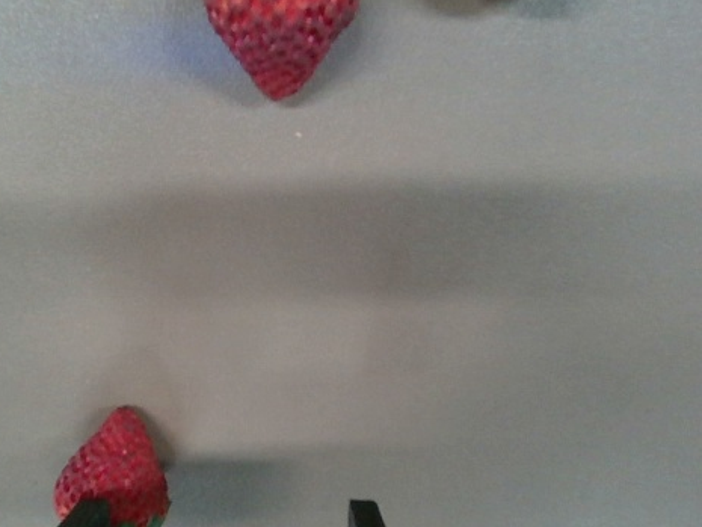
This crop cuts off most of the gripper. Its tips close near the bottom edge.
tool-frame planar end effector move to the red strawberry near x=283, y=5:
0.5 inches to the right / 4.9 inches up
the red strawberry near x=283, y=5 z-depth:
4.4 inches
